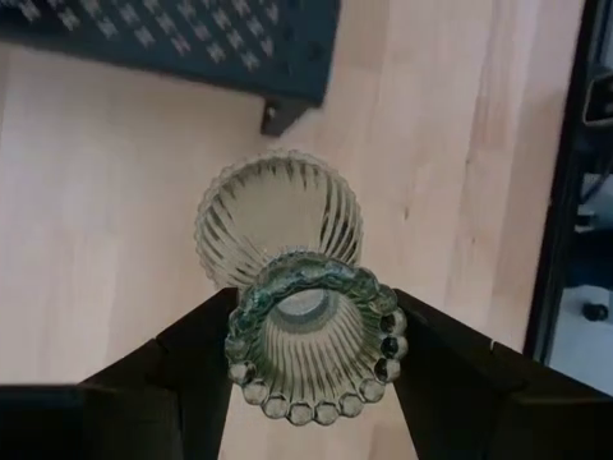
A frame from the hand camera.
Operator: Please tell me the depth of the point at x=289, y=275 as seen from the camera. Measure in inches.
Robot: 3.4 inches.
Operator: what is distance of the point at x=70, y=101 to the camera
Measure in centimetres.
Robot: 29.3 centimetres.
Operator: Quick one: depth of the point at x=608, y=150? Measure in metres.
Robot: 0.398 metres.
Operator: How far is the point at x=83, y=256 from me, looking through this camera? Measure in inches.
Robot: 11.9 inches.
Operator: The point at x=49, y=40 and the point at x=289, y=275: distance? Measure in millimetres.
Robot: 165 millimetres.
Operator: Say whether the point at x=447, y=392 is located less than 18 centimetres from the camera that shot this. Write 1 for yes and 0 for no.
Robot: 1
